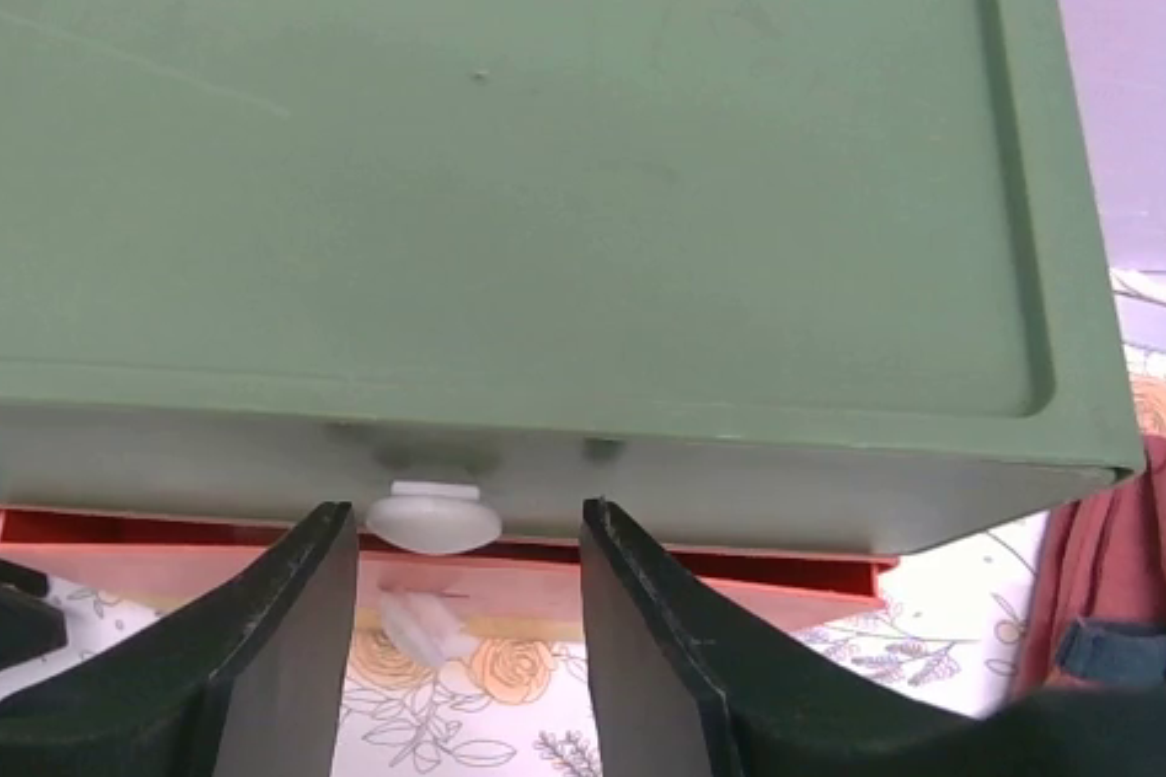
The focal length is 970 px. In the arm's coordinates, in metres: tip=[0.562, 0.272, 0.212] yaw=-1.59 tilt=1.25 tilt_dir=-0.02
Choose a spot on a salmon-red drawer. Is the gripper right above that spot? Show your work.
Salmon-red drawer: pixel (478, 581)
Going straight down, the gripper lands at: (466, 525)
Offset right in the picture ~ 0.002 m
Offset up in the picture ~ 0.005 m, after correcting for the viewing angle (in raw pixels, the point is below the landing spot)
Picture right, in the arm's axes = (cos(yaw), sin(yaw)) = (cos(-1.59), sin(-1.59)) = (-0.019, -1.000)
Picture up, in the arm's axes = (-sin(yaw), cos(yaw)) = (1.000, -0.019)
Move = offset right * picture right + offset up * picture up = 0.002 * (-0.019, -1.000) + 0.005 * (1.000, -0.019) = (0.005, -0.002) m
Target = tip + move = (0.562, 0.272) + (0.005, -0.002) = (0.567, 0.270) m
Length of the move = sqrt(0.005**2 + (-0.002)**2) = 0.005 m
Lined up (within 0.02 m)? 0.005 < 0.02, so yes
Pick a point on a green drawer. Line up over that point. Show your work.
Green drawer: pixel (274, 158)
Going straight down, the gripper lands at: (466, 525)
Offset right in the picture ~ -0.028 m
Offset up in the picture ~ 0.046 m
Picture right, in the arm's axes = (cos(yaw), sin(yaw)) = (cos(-1.59), sin(-1.59)) = (-0.019, -1.000)
Picture up, in the arm's axes = (-sin(yaw), cos(yaw)) = (1.000, -0.019)
Move = offset right * picture right + offset up * picture up = -0.028 * (-0.019, -1.000) + 0.046 * (1.000, -0.019) = (0.047, 0.027) m
Target = tip + move = (0.562, 0.272) + (0.047, 0.027) = (0.609, 0.299) m
Length of the move = sqrt(0.047**2 + 0.027**2) = 0.054 m
Lined up already (within 0.02 m)? 0.054 >= 0.02, so no
